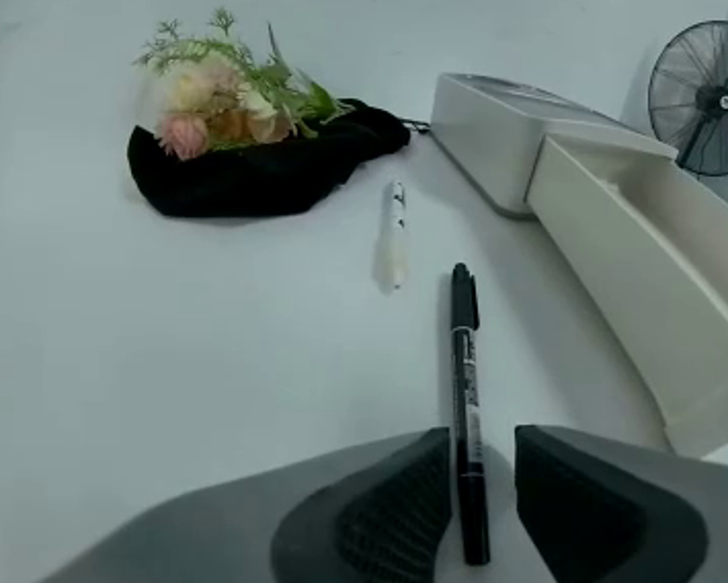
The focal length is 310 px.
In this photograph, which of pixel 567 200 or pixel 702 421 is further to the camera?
pixel 567 200

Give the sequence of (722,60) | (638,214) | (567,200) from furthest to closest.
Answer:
(722,60), (638,214), (567,200)

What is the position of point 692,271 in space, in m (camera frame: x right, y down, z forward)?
(0.261, -0.014, 0.158)

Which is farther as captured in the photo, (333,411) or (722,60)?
(722,60)

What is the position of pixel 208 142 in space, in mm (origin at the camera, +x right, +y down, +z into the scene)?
(-137, -120, 253)

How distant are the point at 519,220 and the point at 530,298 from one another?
0.331ft

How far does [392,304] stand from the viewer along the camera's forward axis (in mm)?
165

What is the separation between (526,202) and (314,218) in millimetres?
165

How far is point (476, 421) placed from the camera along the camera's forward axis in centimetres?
11.0

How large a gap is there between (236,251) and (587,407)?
0.214m

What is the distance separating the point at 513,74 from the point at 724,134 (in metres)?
1.537

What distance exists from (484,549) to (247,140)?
322mm

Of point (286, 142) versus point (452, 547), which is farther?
point (286, 142)

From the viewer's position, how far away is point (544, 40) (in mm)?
507

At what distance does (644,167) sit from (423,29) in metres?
0.386

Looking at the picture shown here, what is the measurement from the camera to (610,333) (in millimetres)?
138

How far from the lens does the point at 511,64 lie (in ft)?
1.692

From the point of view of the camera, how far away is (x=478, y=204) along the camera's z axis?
253mm

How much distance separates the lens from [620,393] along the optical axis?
0.112 meters

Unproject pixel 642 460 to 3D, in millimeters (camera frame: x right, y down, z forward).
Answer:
(60, 42, 47)

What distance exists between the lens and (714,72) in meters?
0.640

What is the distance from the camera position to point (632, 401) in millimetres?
107

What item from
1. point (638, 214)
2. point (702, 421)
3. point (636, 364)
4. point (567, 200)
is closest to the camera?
point (702, 421)
